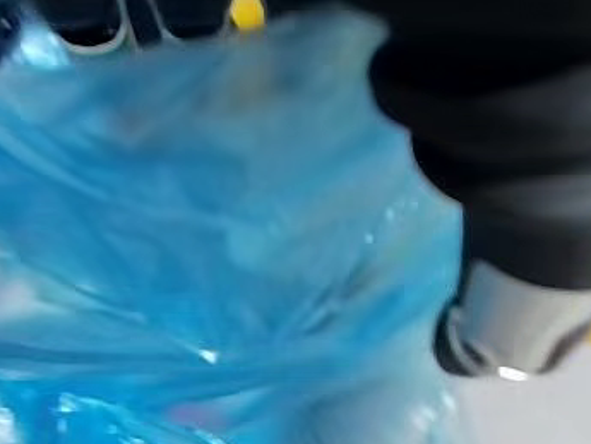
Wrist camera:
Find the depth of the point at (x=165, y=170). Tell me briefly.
Depth: 12.3 cm.
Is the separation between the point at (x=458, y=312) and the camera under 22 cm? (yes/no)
Yes
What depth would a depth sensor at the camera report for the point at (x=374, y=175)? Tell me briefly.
About 11.3 cm.
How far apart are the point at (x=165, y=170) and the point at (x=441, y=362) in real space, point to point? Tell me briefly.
Around 7.5 cm.
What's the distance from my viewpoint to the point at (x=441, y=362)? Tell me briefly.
The point at (x=441, y=362) sits about 10.3 cm away.
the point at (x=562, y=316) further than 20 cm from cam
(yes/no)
No
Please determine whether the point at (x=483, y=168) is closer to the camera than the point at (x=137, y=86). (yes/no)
Yes
